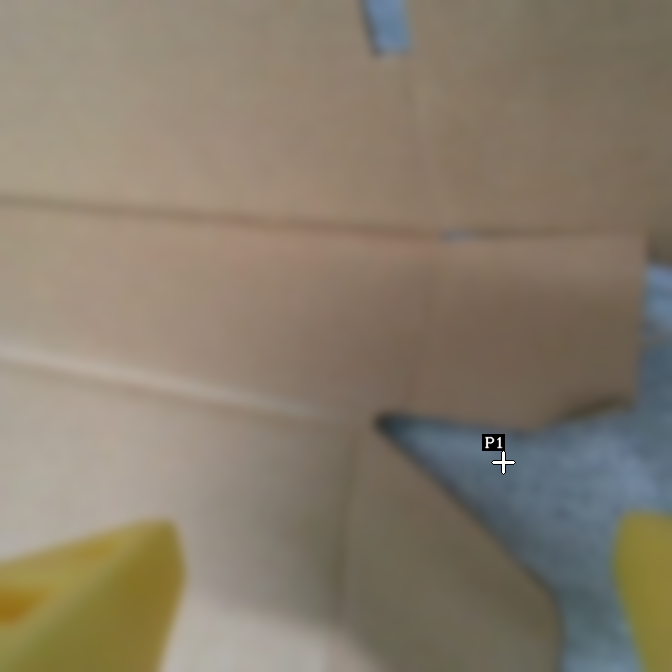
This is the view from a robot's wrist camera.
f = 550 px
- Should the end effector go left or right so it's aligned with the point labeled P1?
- Right.
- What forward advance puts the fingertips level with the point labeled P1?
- 1.4 inches.
